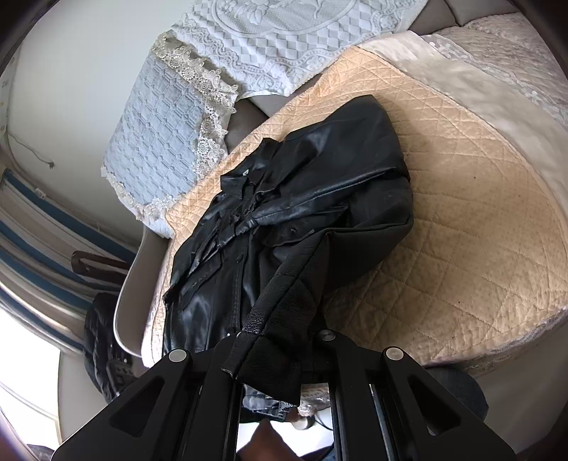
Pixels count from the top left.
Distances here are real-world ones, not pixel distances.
Measure how far point column 161, row 121 and point column 146, row 136 are from each other. Round it. Answer: 4 inches
Estimate the distance between the camera and point column 146, row 136. Round it. Answer: 23 inches
Could you work out the distance between point column 119, row 133 and point column 267, row 122? Round it. Answer: 24 inches
What is the depth value of point column 119, row 133? Round it. Answer: 24 inches
From the camera, how far is point column 298, row 319? Round it. Answer: 3 inches
Let me know the depth of point column 161, row 121. Round it. Answer: 21 inches
Which object lies further away from the lens, point column 267, row 122 or point column 405, row 71? Answer: point column 267, row 122
